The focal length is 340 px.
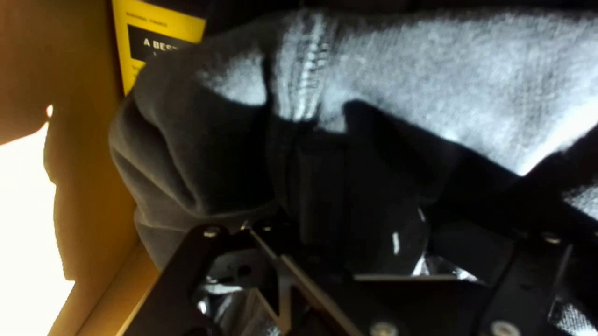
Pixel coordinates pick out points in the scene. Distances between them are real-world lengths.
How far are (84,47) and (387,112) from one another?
0.17 metres

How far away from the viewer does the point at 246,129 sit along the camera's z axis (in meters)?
0.12

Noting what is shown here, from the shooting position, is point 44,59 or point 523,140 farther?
point 44,59

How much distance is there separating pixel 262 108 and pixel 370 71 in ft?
0.12

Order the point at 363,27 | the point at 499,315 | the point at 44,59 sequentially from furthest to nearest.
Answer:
the point at 44,59 → the point at 363,27 → the point at 499,315

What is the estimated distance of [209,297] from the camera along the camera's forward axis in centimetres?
9.1

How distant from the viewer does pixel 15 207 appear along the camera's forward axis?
0.550ft

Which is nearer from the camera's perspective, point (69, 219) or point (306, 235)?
point (306, 235)

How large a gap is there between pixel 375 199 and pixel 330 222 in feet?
0.06

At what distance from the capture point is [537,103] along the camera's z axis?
100 mm

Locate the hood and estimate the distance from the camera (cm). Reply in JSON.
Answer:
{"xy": [410, 83], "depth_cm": 10.2}

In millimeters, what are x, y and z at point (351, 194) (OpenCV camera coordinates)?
(17, 9, 117)

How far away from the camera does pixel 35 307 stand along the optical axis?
197 mm

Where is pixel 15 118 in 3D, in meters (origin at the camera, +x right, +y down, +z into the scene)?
(-0.129, -0.023, 0.155)

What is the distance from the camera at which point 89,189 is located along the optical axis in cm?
22.0

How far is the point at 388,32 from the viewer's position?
98 millimetres

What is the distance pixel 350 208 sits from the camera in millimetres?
118

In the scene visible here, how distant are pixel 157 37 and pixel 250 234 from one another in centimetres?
14.3
